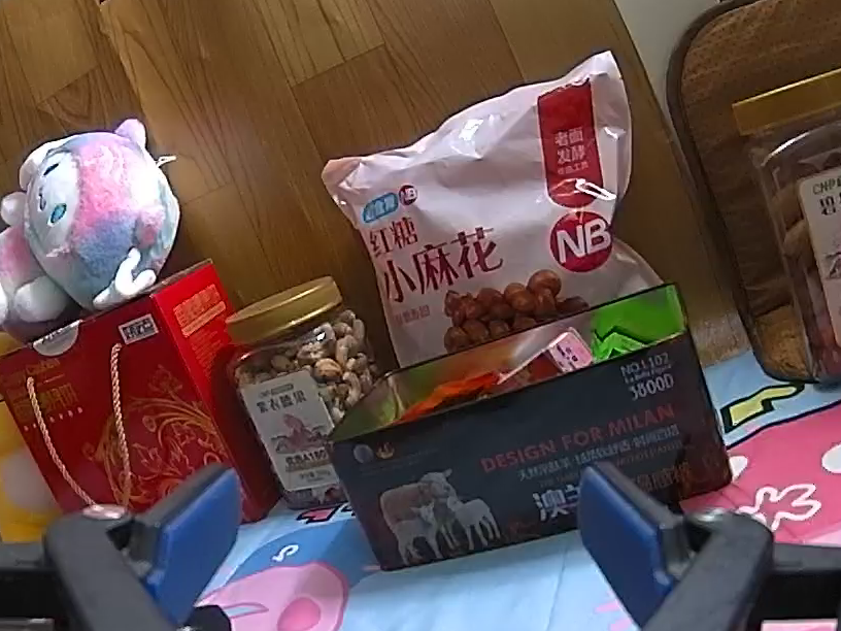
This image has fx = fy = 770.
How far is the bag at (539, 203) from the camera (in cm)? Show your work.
Real size: about 19.7 cm
Edge pixels: (375, 270), (631, 167)
Size in the image = sqrt((631 - 375)^2 + (270 - 167)^2) = 276 px
Distance from the camera = focal length * real size / size in the image = 770 * 19.7 / 276 = 55.0 cm
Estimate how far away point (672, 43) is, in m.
0.52
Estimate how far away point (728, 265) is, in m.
0.53
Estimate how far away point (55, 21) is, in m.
0.64
